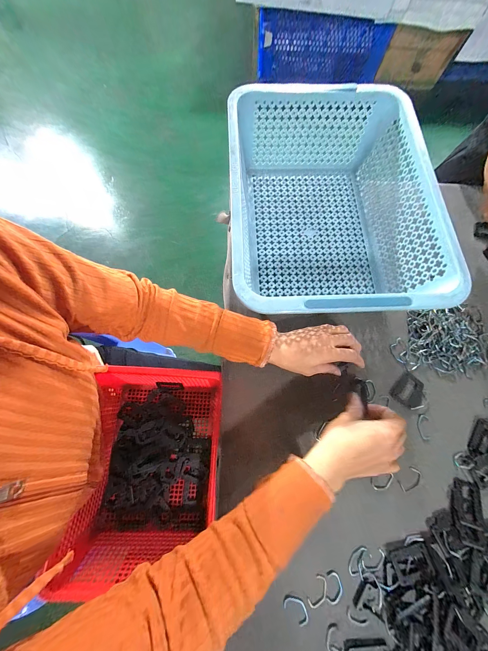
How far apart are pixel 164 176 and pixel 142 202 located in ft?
0.746

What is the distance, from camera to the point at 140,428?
43.0 cm

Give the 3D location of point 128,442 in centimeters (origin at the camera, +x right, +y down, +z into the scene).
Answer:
(-21.9, 22.2, 42.1)

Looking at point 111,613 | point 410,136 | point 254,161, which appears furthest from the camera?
point 254,161

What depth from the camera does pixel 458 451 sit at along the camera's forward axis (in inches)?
13.02

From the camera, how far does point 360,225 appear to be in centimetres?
43.9

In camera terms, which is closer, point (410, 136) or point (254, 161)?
point (410, 136)

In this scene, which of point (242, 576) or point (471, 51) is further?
point (471, 51)

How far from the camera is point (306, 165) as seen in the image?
0.474m

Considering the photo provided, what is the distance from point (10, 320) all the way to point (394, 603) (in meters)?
0.512

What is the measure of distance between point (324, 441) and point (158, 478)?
33.0 centimetres

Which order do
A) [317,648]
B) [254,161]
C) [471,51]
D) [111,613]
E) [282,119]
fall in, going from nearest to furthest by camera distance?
[111,613], [317,648], [282,119], [254,161], [471,51]

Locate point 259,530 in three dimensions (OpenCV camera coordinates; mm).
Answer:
(15, 201, 217)

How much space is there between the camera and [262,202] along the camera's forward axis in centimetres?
44.8

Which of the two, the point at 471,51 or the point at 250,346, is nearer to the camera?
the point at 250,346

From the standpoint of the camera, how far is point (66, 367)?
200 millimetres

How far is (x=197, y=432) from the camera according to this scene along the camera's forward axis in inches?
17.35

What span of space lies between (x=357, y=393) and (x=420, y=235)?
250 millimetres

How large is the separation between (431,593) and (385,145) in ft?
2.216

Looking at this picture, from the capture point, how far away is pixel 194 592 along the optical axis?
0.658ft

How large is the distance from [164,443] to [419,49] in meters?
2.966

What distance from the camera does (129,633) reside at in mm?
172

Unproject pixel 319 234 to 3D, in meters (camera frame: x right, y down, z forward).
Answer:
(0.146, -0.176, 0.429)
